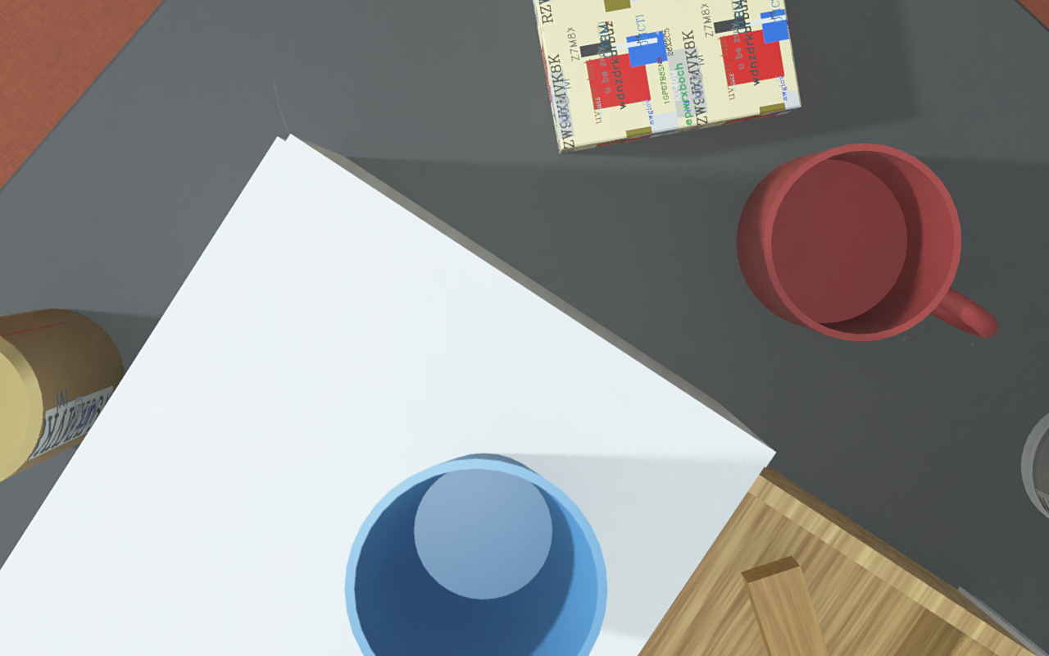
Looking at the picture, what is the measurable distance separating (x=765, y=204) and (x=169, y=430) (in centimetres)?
26.7

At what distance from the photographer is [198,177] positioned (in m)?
0.662

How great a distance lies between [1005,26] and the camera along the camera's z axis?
65.8 centimetres

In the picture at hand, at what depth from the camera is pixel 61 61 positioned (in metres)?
1.438

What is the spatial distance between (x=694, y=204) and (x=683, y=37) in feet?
0.274

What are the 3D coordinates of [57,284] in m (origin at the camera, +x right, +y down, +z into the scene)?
(-0.222, -0.020, 0.665)

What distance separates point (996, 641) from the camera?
556mm

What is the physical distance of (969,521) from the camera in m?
0.674

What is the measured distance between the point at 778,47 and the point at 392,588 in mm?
302

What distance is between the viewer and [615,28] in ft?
2.029

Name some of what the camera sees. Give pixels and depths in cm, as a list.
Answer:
- cup (476, 566): 51.4 cm

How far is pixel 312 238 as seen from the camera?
51.0 centimetres

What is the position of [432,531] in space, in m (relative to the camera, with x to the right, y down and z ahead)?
(-0.034, 0.075, 0.513)

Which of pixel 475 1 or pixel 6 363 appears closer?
pixel 6 363

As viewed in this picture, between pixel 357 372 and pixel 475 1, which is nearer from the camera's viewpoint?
pixel 357 372

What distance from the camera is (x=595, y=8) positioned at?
0.618 m

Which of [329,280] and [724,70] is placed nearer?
[329,280]

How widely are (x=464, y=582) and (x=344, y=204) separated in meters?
0.145
